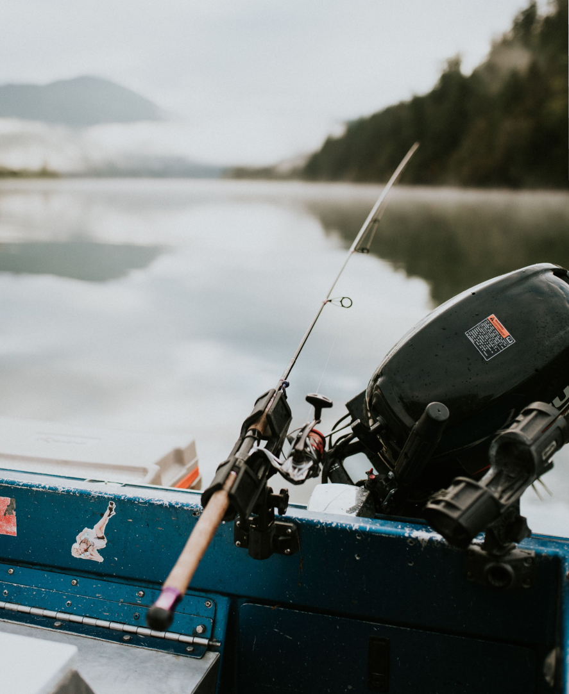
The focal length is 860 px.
Query: open gripper how much for the warning label sticker @ column 490, row 337?
Result: 0.07 meters
Query: Measure longest side of the pinup girl sticker @ column 93, row 537.
Result: 0.11 meters
Query: Estimate the distance from the camera to the fishing reel.
Result: 1.25 meters
Query: How long is the fishing reel from one end to the other?
Result: 0.14 meters
